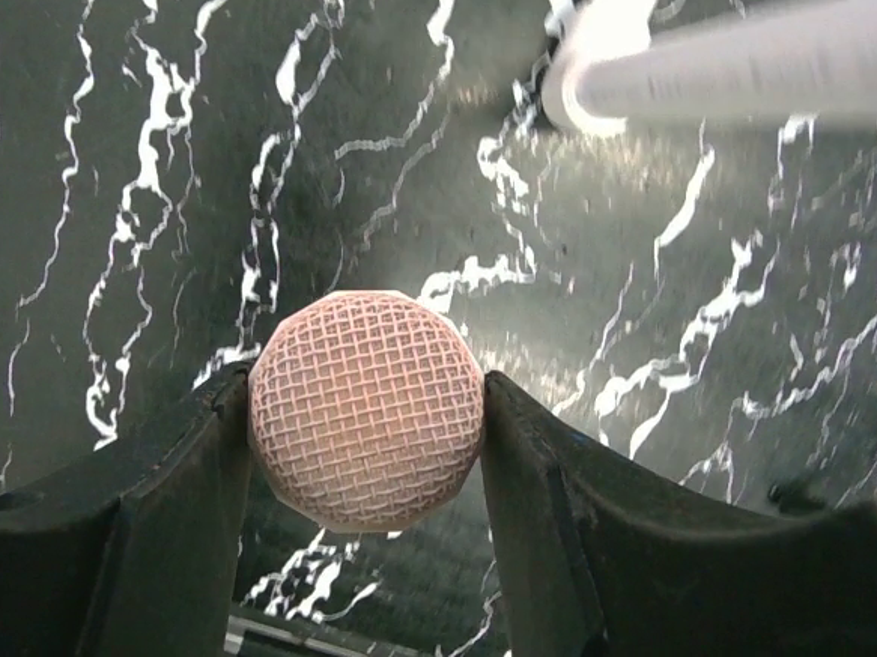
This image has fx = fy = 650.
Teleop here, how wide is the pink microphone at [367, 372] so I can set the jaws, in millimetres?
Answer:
about 44 millimetres
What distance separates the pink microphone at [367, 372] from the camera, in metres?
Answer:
about 0.121 metres
